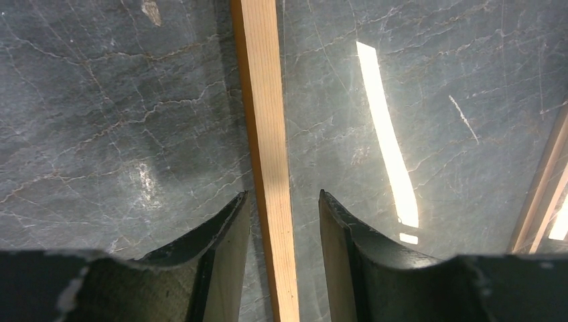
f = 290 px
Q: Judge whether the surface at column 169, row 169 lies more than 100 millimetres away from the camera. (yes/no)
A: yes
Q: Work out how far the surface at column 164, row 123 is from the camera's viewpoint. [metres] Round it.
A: 0.14 metres from the camera.
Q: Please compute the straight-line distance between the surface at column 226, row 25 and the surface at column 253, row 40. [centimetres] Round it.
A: I get 2 centimetres.
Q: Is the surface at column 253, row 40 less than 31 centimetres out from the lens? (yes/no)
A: yes
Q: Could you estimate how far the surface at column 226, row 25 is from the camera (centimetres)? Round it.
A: I'd estimate 14 centimetres.
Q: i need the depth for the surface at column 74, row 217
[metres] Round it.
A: Roughly 0.14 metres.
